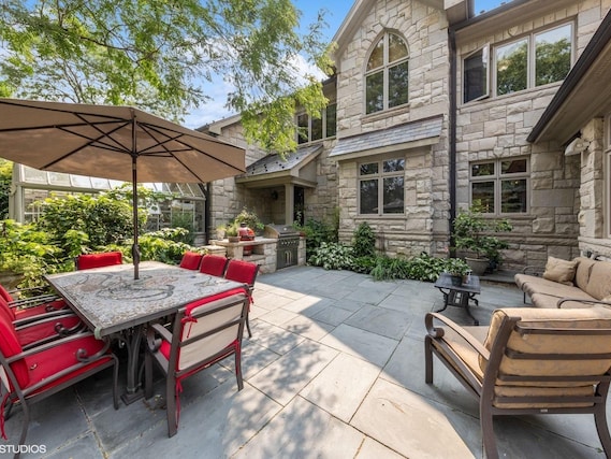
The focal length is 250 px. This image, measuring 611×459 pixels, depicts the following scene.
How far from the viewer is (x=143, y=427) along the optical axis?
184cm

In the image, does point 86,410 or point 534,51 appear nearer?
point 86,410

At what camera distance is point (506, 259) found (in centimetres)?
655

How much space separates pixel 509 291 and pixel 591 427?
404 centimetres

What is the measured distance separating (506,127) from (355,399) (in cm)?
746

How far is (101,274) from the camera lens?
10.4 feet

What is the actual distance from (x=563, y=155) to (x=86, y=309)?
902 cm

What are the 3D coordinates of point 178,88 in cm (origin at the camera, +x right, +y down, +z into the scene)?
(-275, -304, 532)

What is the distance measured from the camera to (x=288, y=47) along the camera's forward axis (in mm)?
4896

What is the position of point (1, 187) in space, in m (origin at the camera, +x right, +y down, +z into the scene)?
(-10.12, -1.39, 8.06)

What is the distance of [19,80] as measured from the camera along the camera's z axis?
5.72 meters

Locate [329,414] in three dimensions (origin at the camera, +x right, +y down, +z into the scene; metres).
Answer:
(0.19, 1.49, 2.01)

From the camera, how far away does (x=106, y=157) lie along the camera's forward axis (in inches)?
133

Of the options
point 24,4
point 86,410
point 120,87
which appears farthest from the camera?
point 120,87

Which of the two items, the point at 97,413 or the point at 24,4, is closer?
the point at 97,413

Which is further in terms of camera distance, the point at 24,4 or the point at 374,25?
the point at 374,25

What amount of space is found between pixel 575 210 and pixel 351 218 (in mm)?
5171

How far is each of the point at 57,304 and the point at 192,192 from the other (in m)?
6.68

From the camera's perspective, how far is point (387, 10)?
7600mm

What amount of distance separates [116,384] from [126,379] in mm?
518

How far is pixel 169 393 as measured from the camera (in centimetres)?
178

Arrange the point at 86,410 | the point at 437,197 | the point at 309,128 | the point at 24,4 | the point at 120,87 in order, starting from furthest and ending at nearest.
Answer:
the point at 309,128 > the point at 437,197 > the point at 120,87 > the point at 24,4 > the point at 86,410

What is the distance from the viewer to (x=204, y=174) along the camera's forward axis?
401 cm
